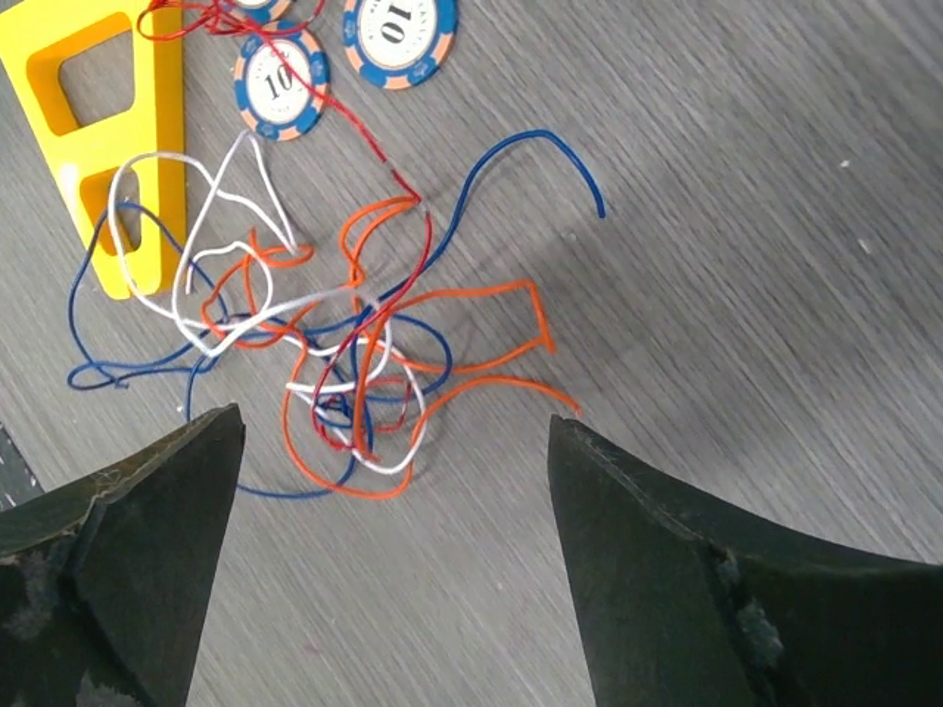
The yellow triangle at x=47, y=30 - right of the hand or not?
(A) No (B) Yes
(A)
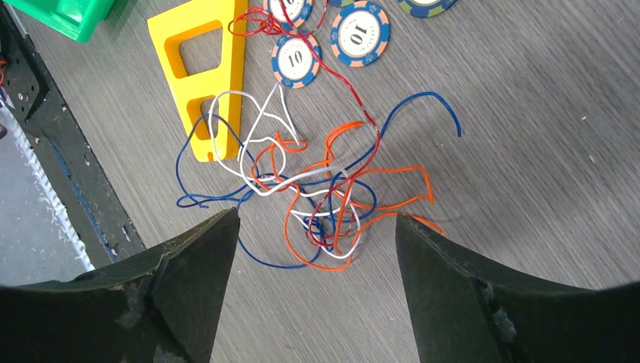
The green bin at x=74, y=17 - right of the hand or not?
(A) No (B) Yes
(A)
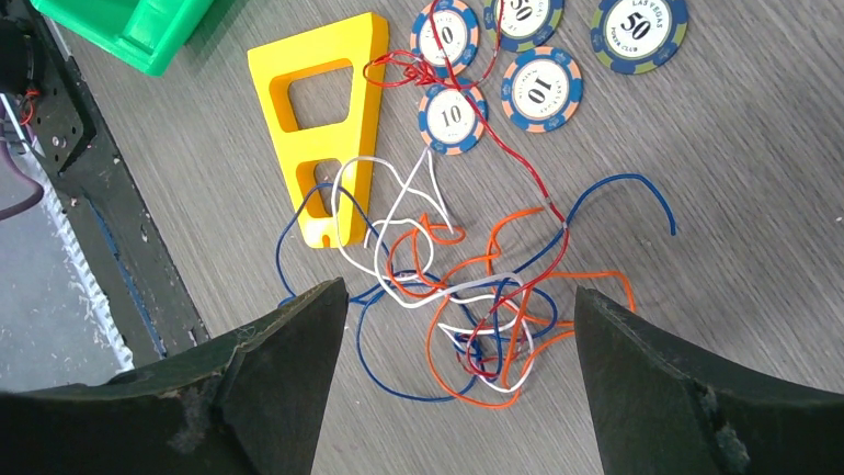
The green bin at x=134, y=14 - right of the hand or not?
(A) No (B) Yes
(A)
